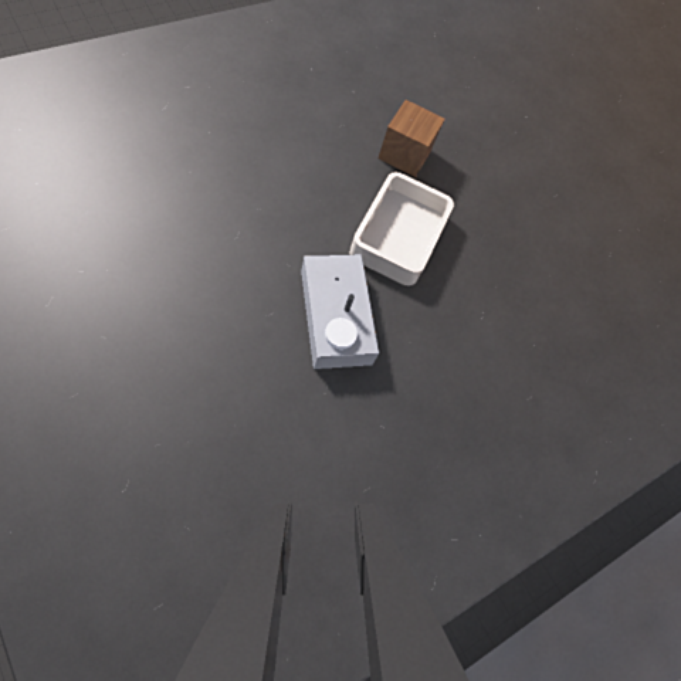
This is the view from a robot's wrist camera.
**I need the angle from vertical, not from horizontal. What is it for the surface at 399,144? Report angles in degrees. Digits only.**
0

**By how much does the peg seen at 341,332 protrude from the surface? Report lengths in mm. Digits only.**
6

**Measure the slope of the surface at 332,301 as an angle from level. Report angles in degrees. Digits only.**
0

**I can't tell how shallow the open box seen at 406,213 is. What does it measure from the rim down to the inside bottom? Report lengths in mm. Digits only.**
21

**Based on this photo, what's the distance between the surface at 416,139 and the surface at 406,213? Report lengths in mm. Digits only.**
73

